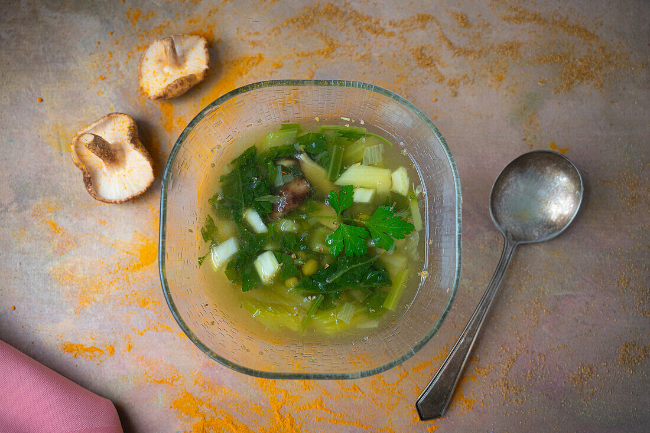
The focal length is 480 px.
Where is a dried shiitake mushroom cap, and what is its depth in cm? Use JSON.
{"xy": [112, 159], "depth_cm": 25.4}
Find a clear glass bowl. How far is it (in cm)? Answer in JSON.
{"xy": [189, 223], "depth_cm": 23.3}
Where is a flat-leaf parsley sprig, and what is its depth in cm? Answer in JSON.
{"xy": [359, 235], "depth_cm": 21.5}
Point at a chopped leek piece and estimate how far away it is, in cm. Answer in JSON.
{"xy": [366, 179], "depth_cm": 23.0}
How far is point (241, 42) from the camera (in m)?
0.271
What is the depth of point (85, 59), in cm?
27.3
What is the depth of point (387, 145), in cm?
23.8
